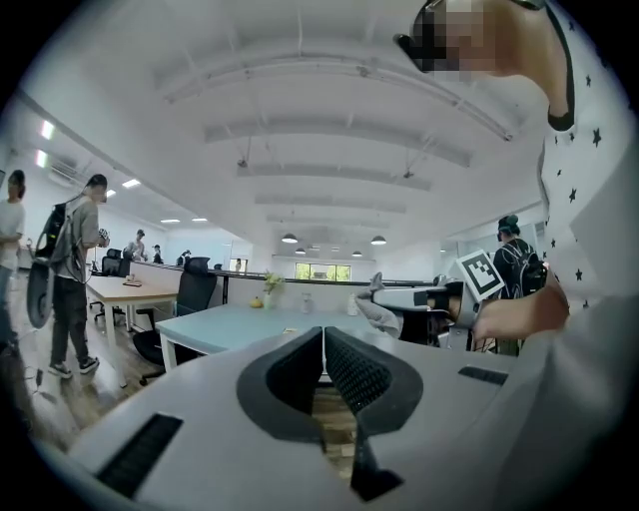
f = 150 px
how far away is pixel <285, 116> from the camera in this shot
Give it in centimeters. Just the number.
198.2

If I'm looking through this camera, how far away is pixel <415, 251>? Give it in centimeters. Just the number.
453.0

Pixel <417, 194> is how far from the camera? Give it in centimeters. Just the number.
383.5

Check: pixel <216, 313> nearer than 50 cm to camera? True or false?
false

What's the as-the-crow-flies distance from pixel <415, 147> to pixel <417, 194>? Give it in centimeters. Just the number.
200.8

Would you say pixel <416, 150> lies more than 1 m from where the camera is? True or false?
true

